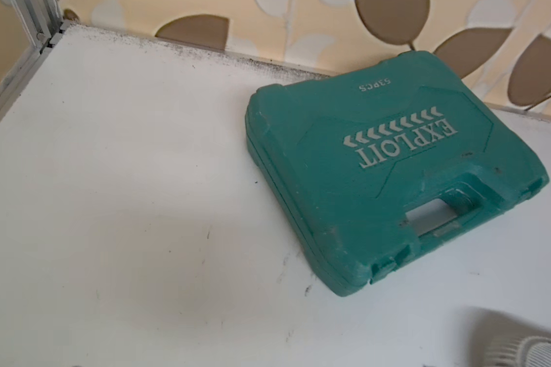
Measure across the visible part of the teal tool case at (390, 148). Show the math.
Real size ≈ 17.8 cm
Opposite edges: (349, 73), (442, 245)
Size in the image = √((442 - 349)² + (245 - 73)²) = 196 px
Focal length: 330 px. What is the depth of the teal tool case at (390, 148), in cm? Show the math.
Depth = focal length · real size / size in the image = 330 · 17.8 / 196 = 30.0 cm
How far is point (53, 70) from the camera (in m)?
0.371
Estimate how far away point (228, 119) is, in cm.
36.2
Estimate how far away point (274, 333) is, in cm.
25.2
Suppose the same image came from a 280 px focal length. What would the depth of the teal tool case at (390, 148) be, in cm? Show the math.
Depth = focal length · real size / size in the image = 280 · 17.8 / 196 = 25.4 cm
